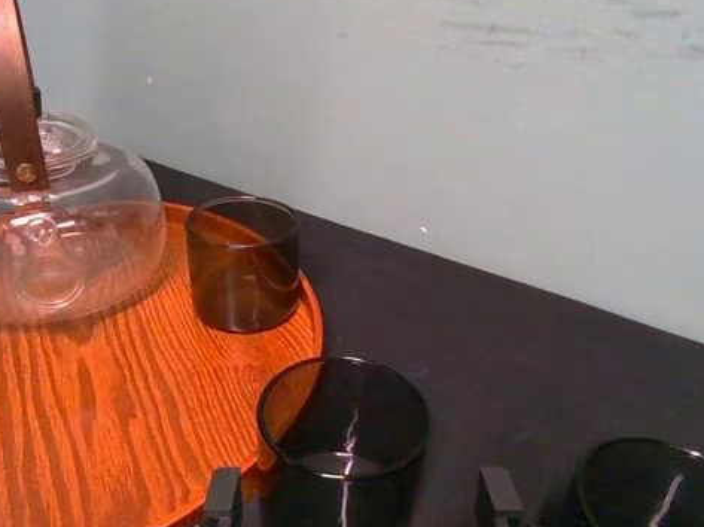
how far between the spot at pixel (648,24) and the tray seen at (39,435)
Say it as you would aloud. thirty-eight centimetres
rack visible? no
